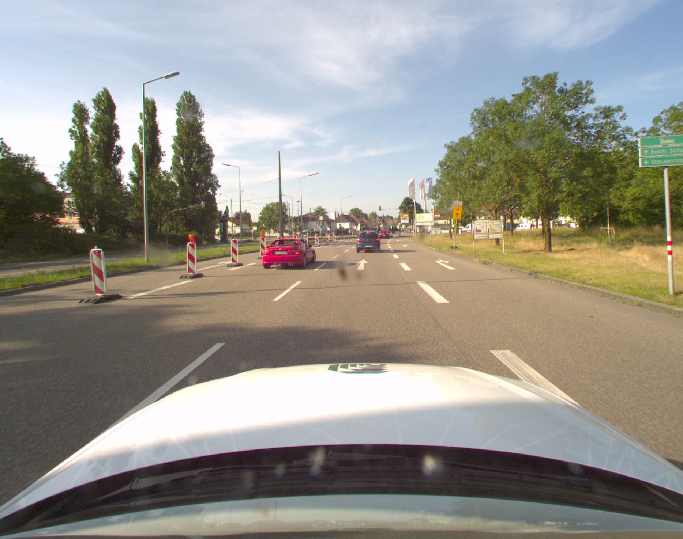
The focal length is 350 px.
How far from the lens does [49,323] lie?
6.45 m

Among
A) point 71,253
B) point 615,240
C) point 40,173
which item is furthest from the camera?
point 40,173

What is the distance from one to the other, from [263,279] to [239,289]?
76.4 inches

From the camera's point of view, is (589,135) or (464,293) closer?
(464,293)

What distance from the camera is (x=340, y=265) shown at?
1580 centimetres

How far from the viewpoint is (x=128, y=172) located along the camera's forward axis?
62.7 metres

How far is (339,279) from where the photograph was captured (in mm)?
11329

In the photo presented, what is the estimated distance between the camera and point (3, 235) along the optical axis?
30157 millimetres

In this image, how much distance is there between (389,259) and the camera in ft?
60.8

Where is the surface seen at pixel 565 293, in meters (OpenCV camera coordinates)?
(5.31, 0.54, 8.36)

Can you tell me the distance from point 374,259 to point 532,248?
39.1ft

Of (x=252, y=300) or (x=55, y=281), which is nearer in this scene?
(x=252, y=300)

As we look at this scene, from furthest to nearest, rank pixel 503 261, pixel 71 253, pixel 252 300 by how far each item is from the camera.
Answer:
pixel 71 253 > pixel 503 261 > pixel 252 300

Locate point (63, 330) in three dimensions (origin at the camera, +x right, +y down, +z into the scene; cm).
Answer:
(-446, 94, 602)

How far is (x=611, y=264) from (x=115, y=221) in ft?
155

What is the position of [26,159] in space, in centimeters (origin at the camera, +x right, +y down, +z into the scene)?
(-2885, -1003, 3259)

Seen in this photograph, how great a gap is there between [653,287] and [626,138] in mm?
12891

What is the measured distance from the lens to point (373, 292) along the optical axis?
343 inches

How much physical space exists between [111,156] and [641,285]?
226 feet

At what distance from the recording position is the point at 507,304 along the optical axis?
23.5 feet

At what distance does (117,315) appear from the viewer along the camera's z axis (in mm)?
6989

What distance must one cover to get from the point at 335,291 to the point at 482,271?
6.53 m

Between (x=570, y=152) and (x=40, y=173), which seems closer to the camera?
(x=570, y=152)
